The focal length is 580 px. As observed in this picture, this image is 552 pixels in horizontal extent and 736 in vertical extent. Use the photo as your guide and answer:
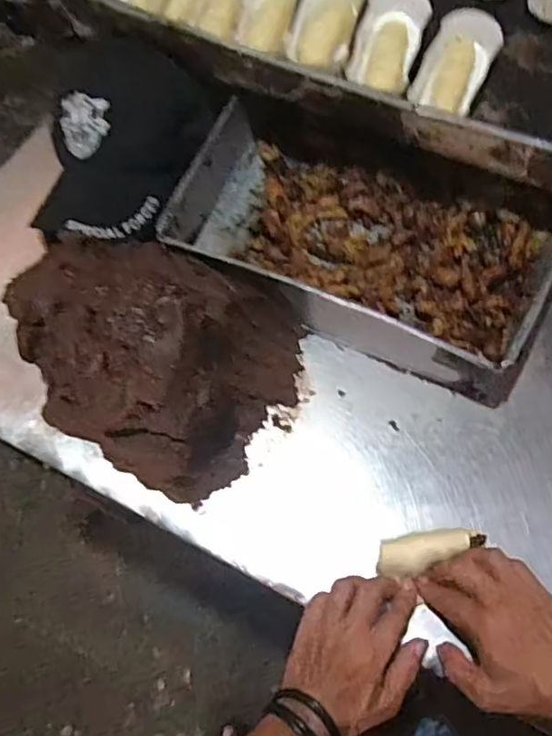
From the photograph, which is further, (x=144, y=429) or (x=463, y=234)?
(x=463, y=234)

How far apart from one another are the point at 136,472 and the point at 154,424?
0.222ft

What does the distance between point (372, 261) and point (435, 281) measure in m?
0.067

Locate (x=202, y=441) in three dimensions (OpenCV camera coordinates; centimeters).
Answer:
(-6.2, 6.4, 49.4)

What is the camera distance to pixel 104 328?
1.522 feet

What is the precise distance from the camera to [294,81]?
590 millimetres

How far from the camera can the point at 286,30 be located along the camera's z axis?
63.5cm

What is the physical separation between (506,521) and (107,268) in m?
0.407

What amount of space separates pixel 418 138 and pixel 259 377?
0.281 meters

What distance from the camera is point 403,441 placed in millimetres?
528

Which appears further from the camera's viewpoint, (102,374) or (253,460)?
(253,460)

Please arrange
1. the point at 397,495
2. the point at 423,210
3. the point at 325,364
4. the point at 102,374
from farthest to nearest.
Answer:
the point at 423,210 > the point at 325,364 > the point at 397,495 > the point at 102,374

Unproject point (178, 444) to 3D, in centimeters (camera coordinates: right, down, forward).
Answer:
(-7.9, 6.3, 47.4)

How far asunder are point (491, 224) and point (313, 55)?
0.853 feet

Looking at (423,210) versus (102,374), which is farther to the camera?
(423,210)

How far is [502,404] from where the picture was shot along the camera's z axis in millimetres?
534

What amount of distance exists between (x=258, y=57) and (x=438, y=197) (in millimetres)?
263

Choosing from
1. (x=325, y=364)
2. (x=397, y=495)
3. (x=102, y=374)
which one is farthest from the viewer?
(x=325, y=364)

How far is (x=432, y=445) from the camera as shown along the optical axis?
524 millimetres

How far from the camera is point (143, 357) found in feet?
1.476

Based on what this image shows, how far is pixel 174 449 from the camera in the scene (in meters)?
0.476

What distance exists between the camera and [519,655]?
15.05 inches

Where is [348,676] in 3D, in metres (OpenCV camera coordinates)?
(0.054, 0.233, 0.416)
